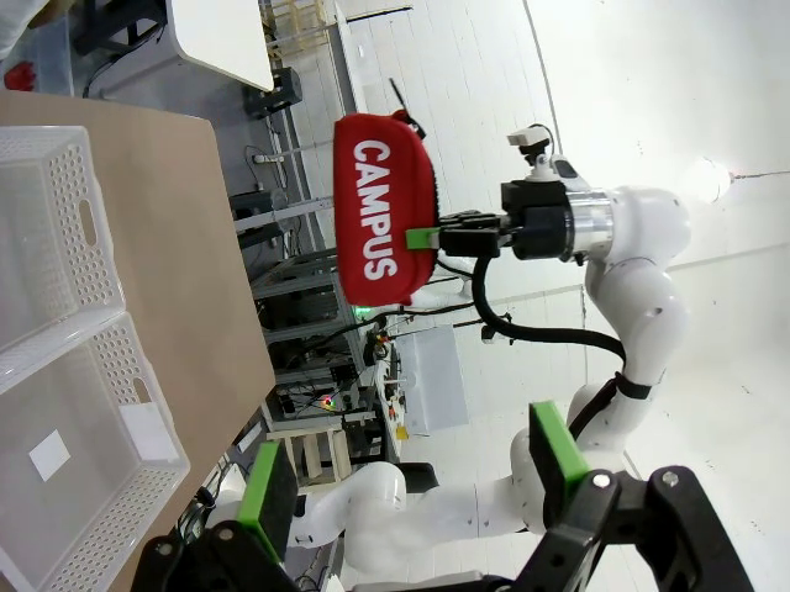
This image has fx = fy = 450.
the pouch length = 202 mm
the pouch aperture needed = 107 mm
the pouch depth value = 461 mm
